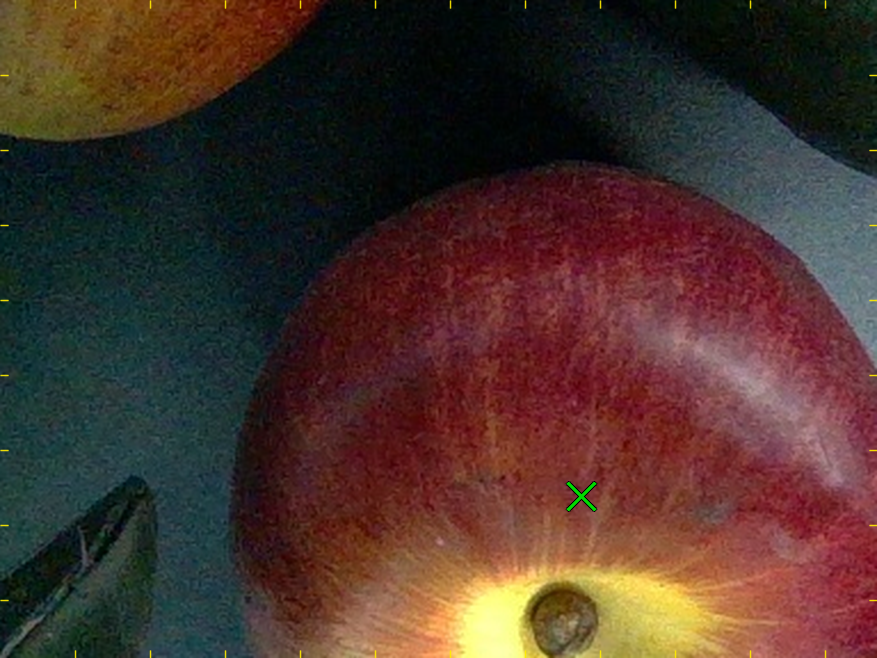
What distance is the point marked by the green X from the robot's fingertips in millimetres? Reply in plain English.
23mm away.
